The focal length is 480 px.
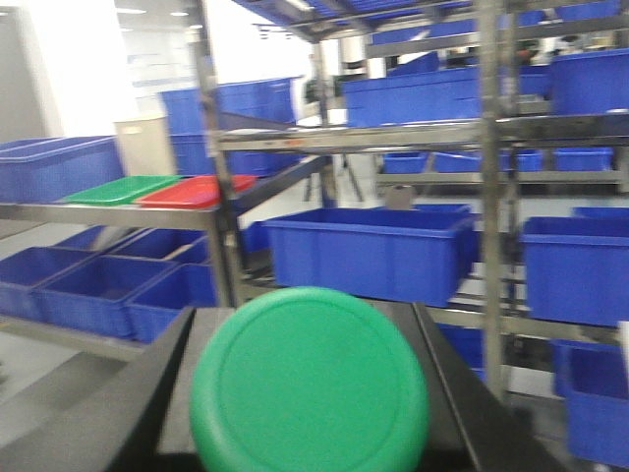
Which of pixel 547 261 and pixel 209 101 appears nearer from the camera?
pixel 547 261

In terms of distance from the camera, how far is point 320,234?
117.0cm

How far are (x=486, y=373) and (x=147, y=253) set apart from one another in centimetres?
164.5

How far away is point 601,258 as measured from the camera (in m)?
0.917

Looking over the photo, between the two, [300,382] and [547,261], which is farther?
[547,261]

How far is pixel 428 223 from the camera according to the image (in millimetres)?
1349

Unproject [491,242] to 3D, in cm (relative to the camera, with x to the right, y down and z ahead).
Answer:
(38.4, 5.5, 99.7)

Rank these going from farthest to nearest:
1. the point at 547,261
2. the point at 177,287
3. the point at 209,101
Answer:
the point at 177,287
the point at 209,101
the point at 547,261

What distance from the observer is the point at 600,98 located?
116.9 centimetres

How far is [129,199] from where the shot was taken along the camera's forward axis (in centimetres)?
146.1

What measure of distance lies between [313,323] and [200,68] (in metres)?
1.129

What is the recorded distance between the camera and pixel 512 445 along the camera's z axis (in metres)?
0.071

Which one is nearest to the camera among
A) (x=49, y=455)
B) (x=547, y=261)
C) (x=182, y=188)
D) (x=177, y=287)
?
(x=49, y=455)

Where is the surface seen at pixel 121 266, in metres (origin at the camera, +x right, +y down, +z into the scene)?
(-0.750, 0.214, 2.021)

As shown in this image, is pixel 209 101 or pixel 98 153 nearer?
pixel 209 101

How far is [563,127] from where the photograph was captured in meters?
0.889

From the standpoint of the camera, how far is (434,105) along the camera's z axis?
4.485ft

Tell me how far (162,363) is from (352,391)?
3.6 cm

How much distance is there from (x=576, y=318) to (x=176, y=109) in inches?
54.85

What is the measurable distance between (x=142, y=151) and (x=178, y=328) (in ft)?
6.046

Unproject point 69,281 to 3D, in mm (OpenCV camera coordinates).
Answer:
(-917, 261, 1925)

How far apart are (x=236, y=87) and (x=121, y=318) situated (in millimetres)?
856

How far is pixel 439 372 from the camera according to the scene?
90mm
